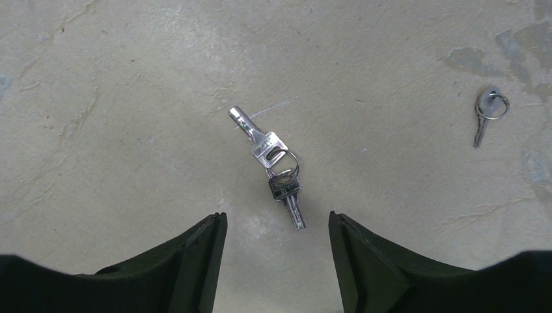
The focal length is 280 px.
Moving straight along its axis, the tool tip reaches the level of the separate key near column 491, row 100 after 52 mm.
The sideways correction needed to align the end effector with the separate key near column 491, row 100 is 123 mm to the right.
